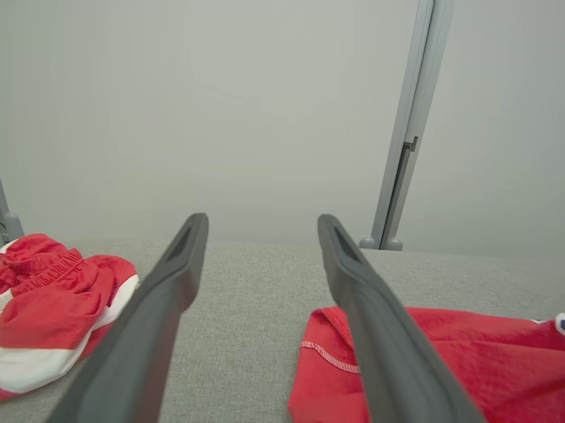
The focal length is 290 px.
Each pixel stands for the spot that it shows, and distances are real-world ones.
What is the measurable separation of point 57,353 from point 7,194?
2.504 ft

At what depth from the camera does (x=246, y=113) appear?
24.84 inches

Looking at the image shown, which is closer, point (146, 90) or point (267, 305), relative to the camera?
point (267, 305)

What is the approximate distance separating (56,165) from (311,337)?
0.752 meters

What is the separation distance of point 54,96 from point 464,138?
0.933 m

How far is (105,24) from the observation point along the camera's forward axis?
21.97 inches

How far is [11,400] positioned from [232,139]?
1.820 feet

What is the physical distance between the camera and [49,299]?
0.229m

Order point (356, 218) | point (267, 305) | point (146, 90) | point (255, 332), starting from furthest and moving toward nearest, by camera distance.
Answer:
point (356, 218), point (146, 90), point (267, 305), point (255, 332)

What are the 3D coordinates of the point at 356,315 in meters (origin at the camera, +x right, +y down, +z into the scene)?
(0.019, 0.027, 0.075)

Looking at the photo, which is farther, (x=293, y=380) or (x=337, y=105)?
(x=337, y=105)

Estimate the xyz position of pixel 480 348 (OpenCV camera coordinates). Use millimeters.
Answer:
(144, 100, 212)

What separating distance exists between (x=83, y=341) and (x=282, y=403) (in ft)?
0.548

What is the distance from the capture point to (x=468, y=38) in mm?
573

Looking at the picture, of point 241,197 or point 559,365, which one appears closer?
point 559,365

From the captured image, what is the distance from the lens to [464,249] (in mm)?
766

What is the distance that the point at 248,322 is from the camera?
28.8 centimetres

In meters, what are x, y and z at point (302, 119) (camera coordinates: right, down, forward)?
(0.045, -0.204, 0.637)

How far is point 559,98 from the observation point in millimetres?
615

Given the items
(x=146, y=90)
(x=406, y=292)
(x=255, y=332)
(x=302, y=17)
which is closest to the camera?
(x=255, y=332)

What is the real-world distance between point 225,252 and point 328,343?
8.25 inches

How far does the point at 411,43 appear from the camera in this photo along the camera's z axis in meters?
0.578

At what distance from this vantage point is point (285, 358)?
0.252 meters
